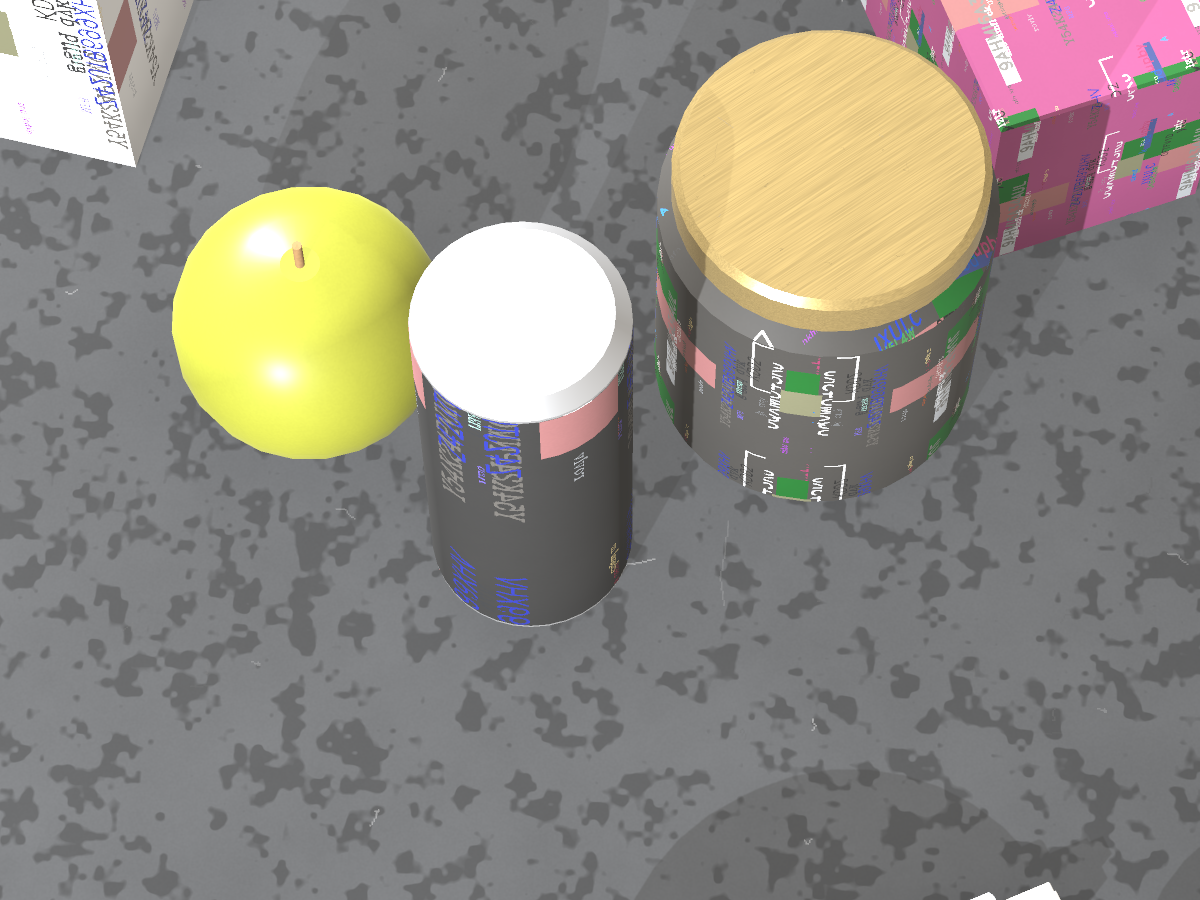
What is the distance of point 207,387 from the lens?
98.5 cm

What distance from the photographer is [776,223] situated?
36.42 inches

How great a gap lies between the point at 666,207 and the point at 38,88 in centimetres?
19.3

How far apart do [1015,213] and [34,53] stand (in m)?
0.267

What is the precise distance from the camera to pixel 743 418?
0.977 m

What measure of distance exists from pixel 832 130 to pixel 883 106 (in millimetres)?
14

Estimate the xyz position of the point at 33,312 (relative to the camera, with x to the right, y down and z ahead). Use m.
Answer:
(-0.156, -0.038, 1.043)

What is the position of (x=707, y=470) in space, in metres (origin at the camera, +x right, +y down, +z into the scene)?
(0.029, 0.006, 1.022)

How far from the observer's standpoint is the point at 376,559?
1011 mm

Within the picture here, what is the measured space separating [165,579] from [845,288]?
0.691ft

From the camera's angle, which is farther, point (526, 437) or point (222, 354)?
point (222, 354)

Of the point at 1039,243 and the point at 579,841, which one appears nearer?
the point at 579,841

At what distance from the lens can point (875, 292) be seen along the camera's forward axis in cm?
91.7

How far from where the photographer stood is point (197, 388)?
0.989 meters

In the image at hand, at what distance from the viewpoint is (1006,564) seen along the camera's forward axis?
1.010m

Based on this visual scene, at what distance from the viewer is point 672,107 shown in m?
1.069

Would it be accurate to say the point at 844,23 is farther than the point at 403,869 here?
Yes

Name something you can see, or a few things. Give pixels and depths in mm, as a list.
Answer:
- can [526,420]: 884 mm
